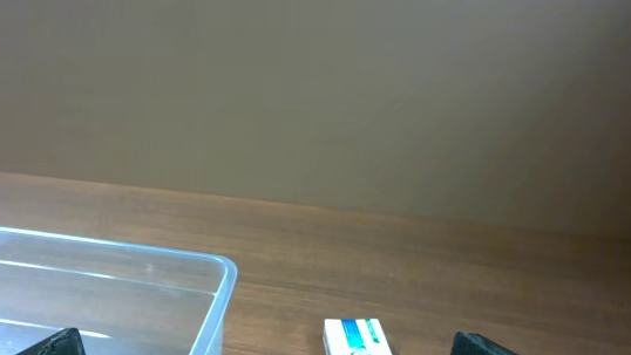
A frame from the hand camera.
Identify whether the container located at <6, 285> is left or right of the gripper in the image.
Left.
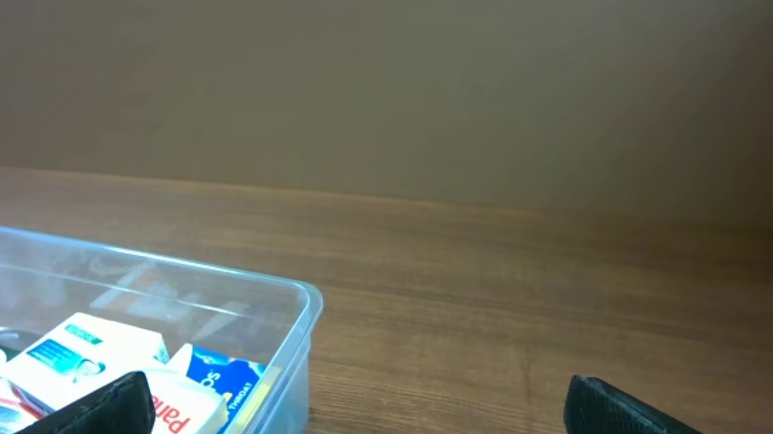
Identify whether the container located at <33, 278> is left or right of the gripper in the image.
Left.
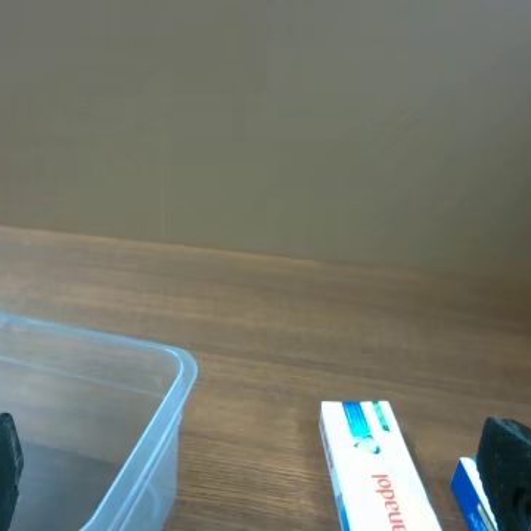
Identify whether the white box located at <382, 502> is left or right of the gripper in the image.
Right.
